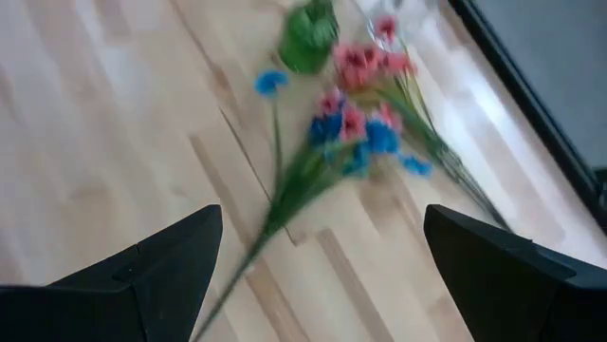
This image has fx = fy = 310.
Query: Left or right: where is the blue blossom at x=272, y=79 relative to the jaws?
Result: Left
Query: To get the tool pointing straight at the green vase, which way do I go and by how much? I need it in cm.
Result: 0.2 cm to the left and 7.5 cm up
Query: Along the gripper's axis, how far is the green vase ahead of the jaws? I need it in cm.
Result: 25.0 cm
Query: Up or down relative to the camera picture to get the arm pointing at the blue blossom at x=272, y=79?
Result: Up
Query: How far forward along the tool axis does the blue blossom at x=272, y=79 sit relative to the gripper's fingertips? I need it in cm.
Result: 27.5 cm
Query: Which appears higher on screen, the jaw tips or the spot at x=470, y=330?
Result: The jaw tips
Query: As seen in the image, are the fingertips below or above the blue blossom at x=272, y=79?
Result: Below
